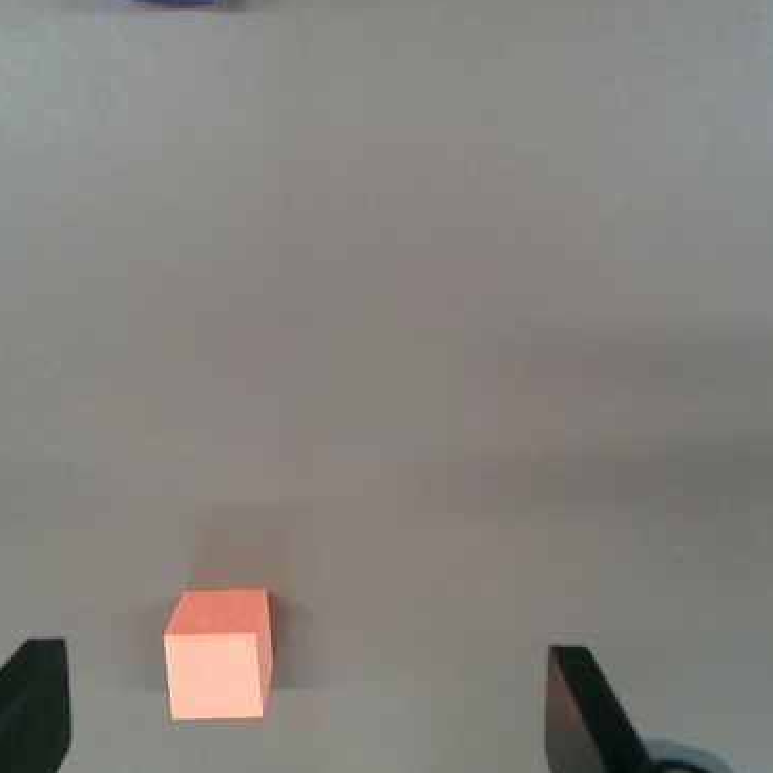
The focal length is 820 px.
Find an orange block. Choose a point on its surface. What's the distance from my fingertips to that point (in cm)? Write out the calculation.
Where the fingertips would meet: pixel (315, 660), depth ≈ 16.4 cm
Orange block: pixel (217, 639), depth ≈ 51.9 cm
Forward = object depth - fingertip depth = 51.9 - 16.4 = 35.5 cm
Right of the fingertips ≈ -8.6 cm
Down from the fingertips ≈ 11.6 cm
Total distance = √(forward² + right² + down²) = √(35.5² + (-8.6)² + 11.6²) = 38.3 cm
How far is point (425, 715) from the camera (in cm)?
59.5
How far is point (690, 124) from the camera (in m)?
0.499
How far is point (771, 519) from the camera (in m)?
0.562
